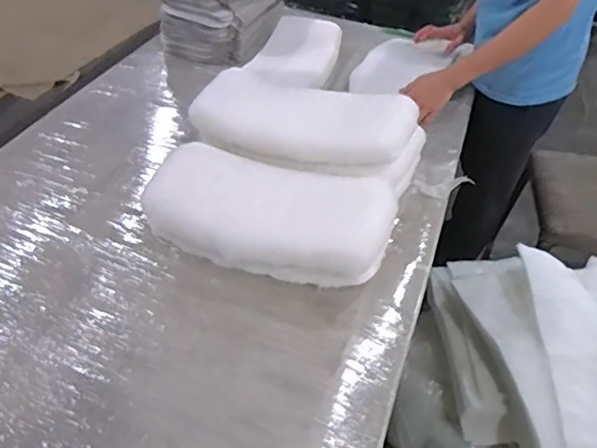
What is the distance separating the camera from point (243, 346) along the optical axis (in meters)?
0.885

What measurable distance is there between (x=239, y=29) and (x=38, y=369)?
1.104m

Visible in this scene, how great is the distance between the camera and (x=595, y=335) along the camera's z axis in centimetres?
120.9

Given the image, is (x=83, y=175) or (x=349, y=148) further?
(x=83, y=175)

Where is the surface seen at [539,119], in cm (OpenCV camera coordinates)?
(68.0, -29.6, 157.4)

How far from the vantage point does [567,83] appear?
1434 mm

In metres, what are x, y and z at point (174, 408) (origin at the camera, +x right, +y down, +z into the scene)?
(-0.187, 0.277, 0.801)

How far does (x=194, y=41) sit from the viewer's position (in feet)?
5.191

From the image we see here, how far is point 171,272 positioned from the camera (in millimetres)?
989

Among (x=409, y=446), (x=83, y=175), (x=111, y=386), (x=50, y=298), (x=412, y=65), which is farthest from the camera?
(x=412, y=65)

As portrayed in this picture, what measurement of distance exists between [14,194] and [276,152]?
569 millimetres

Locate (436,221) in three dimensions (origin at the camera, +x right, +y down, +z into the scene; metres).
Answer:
(0.293, -0.005, 1.167)

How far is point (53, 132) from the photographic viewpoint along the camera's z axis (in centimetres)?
134.9

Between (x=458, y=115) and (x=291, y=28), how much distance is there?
0.587 metres

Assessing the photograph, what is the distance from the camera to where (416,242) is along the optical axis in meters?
1.113

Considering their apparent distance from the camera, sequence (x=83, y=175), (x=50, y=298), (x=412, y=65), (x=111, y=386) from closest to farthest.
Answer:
1. (x=111, y=386)
2. (x=50, y=298)
3. (x=83, y=175)
4. (x=412, y=65)

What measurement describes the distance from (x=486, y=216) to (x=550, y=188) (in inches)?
9.39

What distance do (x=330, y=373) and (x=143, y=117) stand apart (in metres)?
0.869

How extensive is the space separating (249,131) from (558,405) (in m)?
0.846

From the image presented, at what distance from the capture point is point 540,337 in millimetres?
1222

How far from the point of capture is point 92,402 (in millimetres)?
796

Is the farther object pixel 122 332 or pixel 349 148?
pixel 349 148

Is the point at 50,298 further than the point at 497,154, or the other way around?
the point at 497,154
